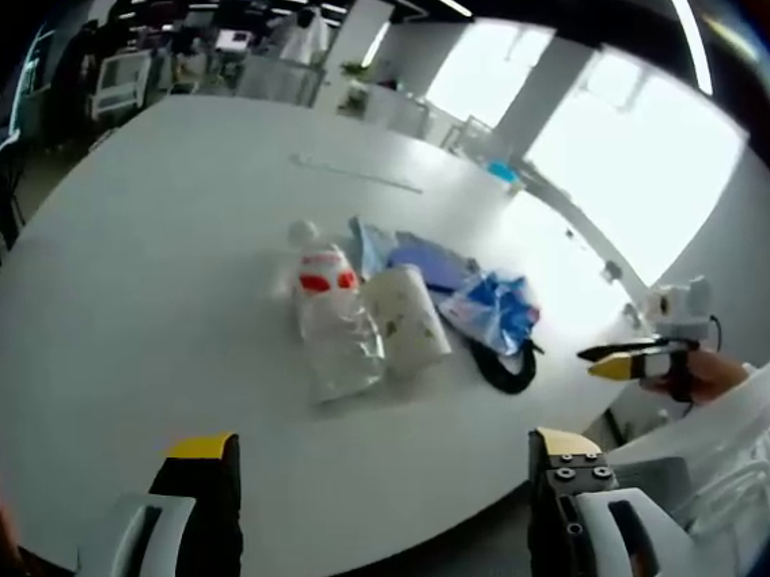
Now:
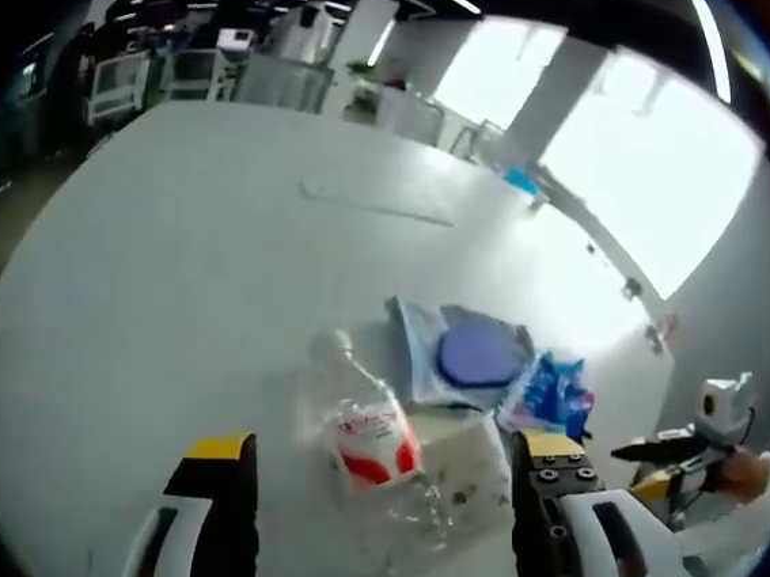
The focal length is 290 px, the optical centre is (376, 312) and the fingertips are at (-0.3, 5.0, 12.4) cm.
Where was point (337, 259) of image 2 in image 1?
[317, 201]
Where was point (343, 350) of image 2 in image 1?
[312, 235]
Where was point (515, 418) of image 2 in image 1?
[457, 311]
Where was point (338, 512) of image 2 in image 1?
[295, 344]
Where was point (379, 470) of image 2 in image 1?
[325, 284]
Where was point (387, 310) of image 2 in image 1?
[350, 228]
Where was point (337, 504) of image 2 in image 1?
[295, 338]
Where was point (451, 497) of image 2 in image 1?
[385, 328]
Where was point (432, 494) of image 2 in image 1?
[367, 317]
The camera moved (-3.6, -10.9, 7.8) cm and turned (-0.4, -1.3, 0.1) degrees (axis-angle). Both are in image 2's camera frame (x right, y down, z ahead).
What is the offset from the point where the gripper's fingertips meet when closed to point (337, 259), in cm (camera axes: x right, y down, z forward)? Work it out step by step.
In image 1: (317, 201)
Lens distortion: too large to triangulate
Depth by eye ≈ 32.5 cm
Right of the camera = (x - centre x) × depth / focal length = (337 - 376) × 32.5 / 290 = -4.4 cm
Down from the camera = (y - centre y) × depth / focal length = (259 - 312) × 32.5 / 290 = -5.9 cm
Offset = (right, down, depth) - fingertips = (-4.4, -5.9, 32.5) - (-0.3, 5.0, 12.4) = (-4.1, -10.9, 20.1) cm
Between the fingers? no
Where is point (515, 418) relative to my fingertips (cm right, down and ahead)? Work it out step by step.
In image 1: (457, 311)
Lens distortion: too large to triangulate
Depth by eye ≈ 24.1 cm
Right of the camera ≈ 13.3 cm
Down from the camera ≈ 10.1 cm
Offset = (right, down, depth) - fingertips = (13.3, 10.1, 24.1) - (-0.3, 5.0, 12.4) = (13.6, 5.1, 11.7) cm
Between the fingers? no
